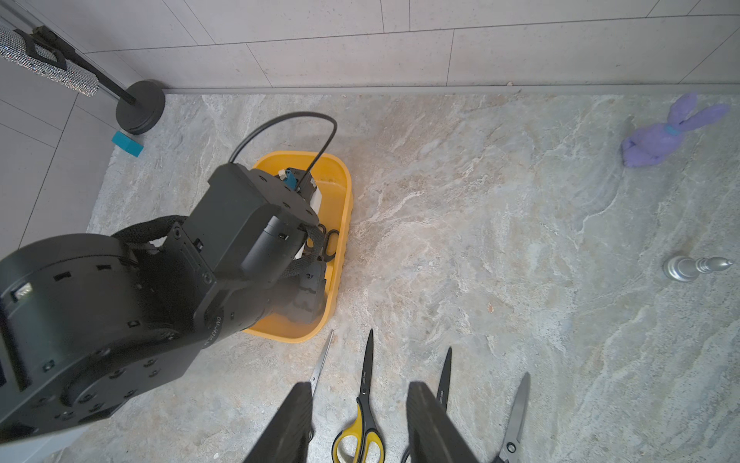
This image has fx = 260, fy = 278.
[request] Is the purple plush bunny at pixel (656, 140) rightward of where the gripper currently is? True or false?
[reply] True
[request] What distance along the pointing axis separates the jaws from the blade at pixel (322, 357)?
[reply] 213 millimetres
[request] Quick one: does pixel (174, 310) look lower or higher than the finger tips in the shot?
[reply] Higher
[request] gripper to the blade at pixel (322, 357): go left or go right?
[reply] Left
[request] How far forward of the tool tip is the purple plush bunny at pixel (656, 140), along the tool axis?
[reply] 257 millimetres
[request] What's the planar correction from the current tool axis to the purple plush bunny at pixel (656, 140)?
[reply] 340 millimetres to the right / 55 millimetres up
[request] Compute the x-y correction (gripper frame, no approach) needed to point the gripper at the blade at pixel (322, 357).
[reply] 56 millimetres to the left / 224 millimetres down
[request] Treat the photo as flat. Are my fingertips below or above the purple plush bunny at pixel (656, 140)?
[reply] Below
